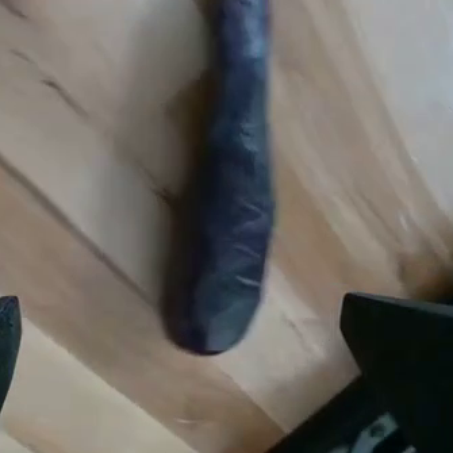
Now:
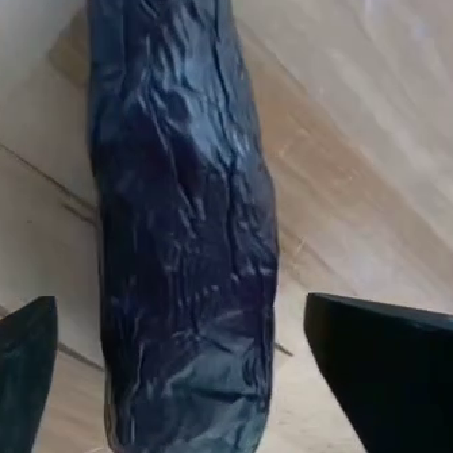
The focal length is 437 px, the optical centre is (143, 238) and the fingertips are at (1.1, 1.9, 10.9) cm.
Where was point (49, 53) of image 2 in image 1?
[163, 105]
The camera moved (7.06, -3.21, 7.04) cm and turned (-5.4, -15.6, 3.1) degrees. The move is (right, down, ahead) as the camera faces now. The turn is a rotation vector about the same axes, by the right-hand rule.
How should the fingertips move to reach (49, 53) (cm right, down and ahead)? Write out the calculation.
Same point in image 1: (163, 105)
Lens distortion: small
Without the rotation = (163, 105) rotated by (5.4, 15.6, -3.1) degrees = (281, 46)
Shift in x = 281 − 49 = 232 px
Pixels from centre = 281 − 143 = 138 px
Depth = (focal length × move right − pixels from centre × move ahead) ÷ shift = (437 × 7.06 − 138 × 7.04) ÷ 232 = (3085.22 − 971.52) ÷ 232 = 2113.7 ÷ 232 = 9.1 cm
Right of the camera = (x − centre x) × depth ÷ focal length = (49 − 143) × 9.1 ÷ 437 = -2.0 cm
Down from the camera = (y − centre y) × depth ÷ focal length = (53 − 238) × 9.1 ÷ 437 = -3.9 cm
Offset = (right, down, depth) − fingertips = (-2.0, -3.9, 9.1) − (1.1, 1.9, 10.9) = (-3.1, -5.8, -1.8) cm
Between the fingers? no
